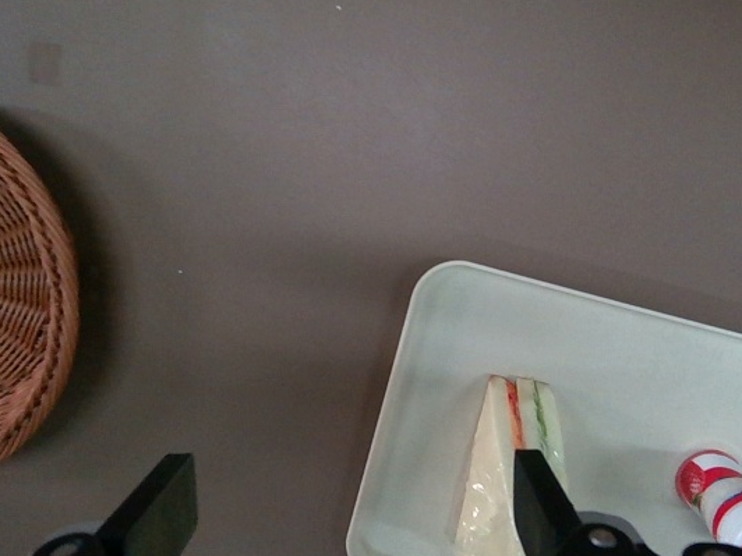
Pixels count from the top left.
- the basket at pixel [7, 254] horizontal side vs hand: Left.
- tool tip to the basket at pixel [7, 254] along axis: 237 mm.
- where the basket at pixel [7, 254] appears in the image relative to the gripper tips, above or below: Above.
